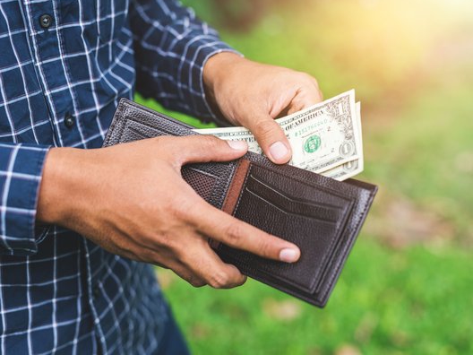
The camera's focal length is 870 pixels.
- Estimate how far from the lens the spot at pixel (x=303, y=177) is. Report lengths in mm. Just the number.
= 614
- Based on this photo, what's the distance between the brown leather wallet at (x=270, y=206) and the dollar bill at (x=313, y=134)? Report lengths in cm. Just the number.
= 11
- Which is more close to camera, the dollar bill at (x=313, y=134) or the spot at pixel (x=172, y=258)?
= spot at pixel (x=172, y=258)
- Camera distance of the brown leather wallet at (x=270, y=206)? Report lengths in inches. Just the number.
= 24
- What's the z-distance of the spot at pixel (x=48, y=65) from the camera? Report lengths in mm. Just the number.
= 614
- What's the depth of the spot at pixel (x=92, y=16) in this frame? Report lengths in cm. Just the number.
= 64
